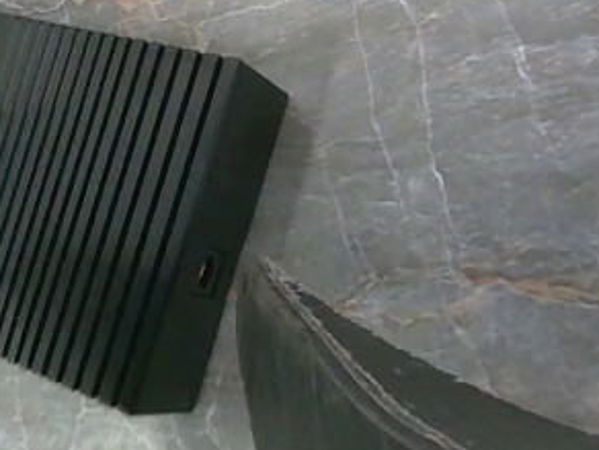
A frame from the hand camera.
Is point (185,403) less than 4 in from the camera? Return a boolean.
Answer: False
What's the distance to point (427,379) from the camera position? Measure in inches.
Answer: Around 3.9 in.
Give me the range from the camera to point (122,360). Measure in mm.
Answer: Around 154 mm.
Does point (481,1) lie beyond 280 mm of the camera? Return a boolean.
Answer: False
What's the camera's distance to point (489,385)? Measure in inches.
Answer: Around 6.5 in.
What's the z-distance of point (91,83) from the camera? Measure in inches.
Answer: Around 6.4 in.
